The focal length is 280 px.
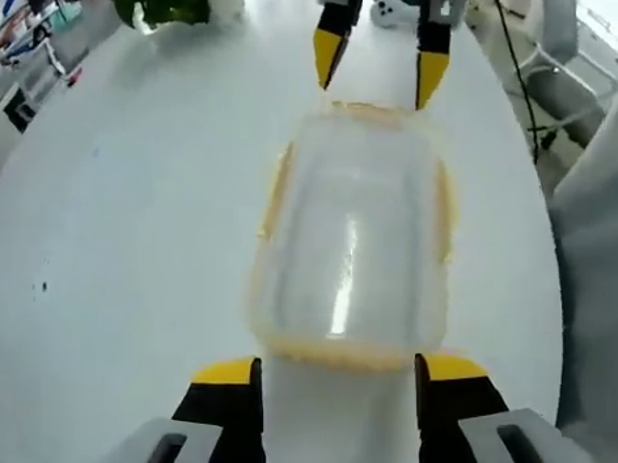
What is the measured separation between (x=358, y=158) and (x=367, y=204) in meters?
0.053

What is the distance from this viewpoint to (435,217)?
9.17 inches

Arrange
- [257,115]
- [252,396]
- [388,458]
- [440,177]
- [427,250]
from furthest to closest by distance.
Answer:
[257,115] > [440,177] > [427,250] > [388,458] > [252,396]

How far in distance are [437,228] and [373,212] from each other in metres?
0.060

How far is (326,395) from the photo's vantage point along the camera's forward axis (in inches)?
7.08

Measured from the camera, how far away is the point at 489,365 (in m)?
0.173

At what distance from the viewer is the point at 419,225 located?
9.09 inches

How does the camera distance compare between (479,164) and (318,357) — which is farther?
(479,164)

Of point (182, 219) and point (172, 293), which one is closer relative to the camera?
point (172, 293)

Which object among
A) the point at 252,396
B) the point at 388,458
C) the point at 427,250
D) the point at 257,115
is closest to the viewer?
the point at 252,396

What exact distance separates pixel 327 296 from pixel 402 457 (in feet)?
0.481

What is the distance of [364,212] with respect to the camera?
9.48 inches

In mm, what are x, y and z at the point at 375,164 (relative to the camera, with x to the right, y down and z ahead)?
(64, -66, 263)

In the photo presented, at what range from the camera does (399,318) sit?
199 mm

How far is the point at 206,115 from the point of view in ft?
1.040

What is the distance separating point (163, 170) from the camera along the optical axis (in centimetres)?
28.4

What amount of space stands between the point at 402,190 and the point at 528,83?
1.089 metres

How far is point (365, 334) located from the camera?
0.645ft

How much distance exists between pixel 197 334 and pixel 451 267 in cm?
22.0

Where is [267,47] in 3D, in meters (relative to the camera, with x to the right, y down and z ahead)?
(-0.076, -0.301, 0.383)

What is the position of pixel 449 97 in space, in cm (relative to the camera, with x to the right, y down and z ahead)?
(18.3, -18.0, 30.4)

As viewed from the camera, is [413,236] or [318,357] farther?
[413,236]

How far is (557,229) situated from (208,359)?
0.374m
